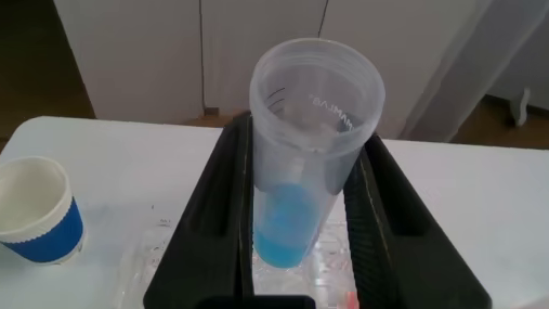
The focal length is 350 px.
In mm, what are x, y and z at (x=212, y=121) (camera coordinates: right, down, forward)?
(-255, -135, 1429)

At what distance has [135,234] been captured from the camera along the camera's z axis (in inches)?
14.41

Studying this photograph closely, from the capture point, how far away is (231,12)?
1.090m

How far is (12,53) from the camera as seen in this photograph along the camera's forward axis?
5.312ft

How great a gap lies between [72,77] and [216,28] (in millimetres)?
875

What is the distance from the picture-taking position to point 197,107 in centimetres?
138.2

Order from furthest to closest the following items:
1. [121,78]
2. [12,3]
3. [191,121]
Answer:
[12,3]
[191,121]
[121,78]

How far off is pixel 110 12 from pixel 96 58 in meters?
0.159

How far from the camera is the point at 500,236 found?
42.2cm

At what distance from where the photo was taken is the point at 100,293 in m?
0.327

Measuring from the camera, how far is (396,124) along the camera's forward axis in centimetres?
113.7

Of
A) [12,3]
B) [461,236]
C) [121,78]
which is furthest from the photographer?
[12,3]

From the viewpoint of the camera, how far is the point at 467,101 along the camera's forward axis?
1234 millimetres

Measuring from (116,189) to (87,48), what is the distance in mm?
810

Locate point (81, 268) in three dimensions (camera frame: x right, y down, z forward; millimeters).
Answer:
(-189, 111, 339)

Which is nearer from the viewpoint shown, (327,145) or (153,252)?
(327,145)

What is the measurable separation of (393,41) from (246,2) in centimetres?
45.8

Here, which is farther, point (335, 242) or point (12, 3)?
point (12, 3)

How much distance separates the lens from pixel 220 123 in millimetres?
1430

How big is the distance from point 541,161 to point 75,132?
2.088 feet

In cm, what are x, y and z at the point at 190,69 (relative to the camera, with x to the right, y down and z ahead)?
(-30.3, -30.3, 123.0)

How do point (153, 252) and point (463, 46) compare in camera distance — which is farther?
point (463, 46)

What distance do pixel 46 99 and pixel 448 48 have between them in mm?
1560
